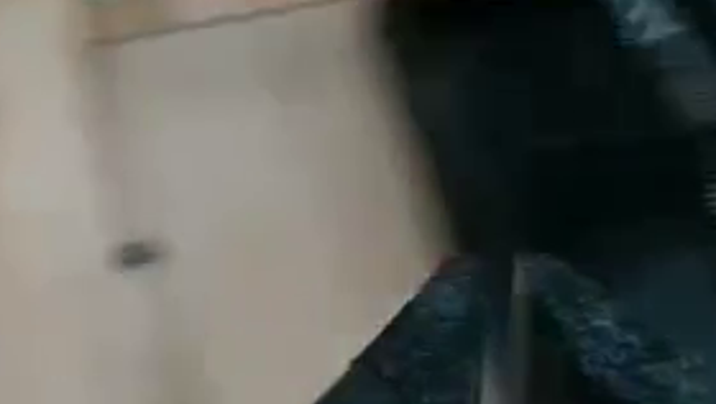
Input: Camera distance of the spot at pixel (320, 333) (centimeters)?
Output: 40.1
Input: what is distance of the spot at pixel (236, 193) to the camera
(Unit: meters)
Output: 0.436
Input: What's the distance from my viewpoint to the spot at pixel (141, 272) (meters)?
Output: 0.406
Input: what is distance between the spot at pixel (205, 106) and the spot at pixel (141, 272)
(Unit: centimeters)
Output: 10.6
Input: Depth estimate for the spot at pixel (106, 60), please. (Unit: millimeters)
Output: 471
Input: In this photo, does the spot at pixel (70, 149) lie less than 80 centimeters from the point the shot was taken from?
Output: yes
